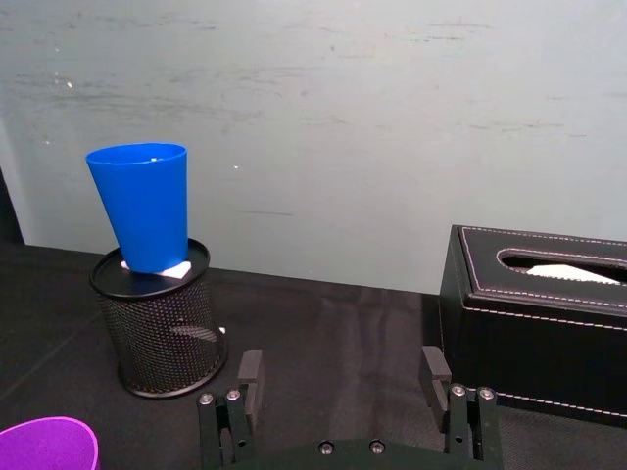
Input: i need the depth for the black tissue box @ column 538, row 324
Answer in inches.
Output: Approx. 10.1 in.
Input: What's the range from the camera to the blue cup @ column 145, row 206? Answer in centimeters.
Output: Approx. 24.4 cm.
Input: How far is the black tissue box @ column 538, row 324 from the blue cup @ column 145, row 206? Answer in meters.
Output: Approx. 0.269 m.
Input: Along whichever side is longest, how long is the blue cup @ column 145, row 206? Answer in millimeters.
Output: Approx. 93 mm.
